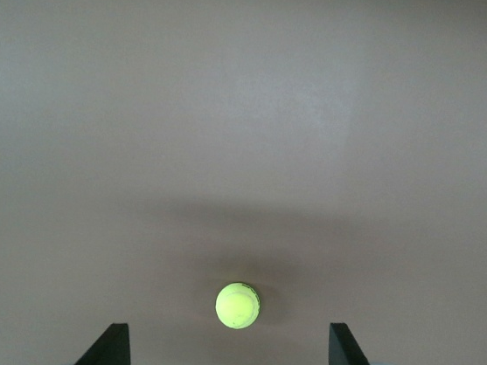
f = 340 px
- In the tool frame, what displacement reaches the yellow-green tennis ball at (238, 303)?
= 1.0 centimeters left, 11.5 centimeters down and 32.3 centimeters forward
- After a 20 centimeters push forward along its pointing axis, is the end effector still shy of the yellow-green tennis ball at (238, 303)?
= yes
